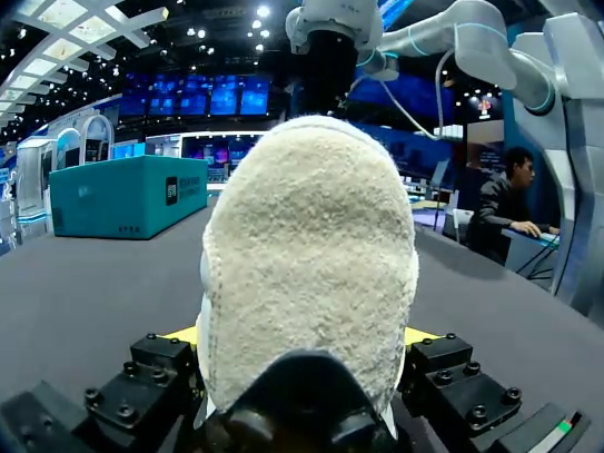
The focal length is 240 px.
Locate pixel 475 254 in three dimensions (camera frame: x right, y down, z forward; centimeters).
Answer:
(33.3, 4.8, 36.1)

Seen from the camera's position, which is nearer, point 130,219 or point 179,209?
point 130,219

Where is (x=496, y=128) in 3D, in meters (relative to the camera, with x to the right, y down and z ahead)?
(3.571, -1.915, 2.972)

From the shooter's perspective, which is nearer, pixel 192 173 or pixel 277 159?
pixel 277 159

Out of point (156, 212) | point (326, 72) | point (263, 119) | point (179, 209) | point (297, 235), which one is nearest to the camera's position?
point (297, 235)

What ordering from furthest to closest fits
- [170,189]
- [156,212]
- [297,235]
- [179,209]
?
1. [179,209]
2. [170,189]
3. [156,212]
4. [297,235]

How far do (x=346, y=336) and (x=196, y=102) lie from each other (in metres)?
6.161

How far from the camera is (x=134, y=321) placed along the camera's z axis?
141mm

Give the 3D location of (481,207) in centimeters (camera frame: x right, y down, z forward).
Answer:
(107.3, -13.3, 111.7)

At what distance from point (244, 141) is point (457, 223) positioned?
5.025 metres

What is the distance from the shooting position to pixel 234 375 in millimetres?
51

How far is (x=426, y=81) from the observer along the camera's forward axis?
11.068 ft

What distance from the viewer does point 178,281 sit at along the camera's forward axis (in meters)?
0.217

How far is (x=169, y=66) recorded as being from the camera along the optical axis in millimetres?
4180

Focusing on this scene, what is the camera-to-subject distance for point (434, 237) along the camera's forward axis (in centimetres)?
47.0

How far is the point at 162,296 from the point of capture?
0.184m

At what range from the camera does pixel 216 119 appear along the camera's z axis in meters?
4.979

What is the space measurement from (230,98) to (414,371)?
6032mm

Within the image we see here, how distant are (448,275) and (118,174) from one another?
0.526 meters

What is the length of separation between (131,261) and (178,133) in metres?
5.854

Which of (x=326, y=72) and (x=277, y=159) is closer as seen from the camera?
(x=277, y=159)

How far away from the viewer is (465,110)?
3636 mm
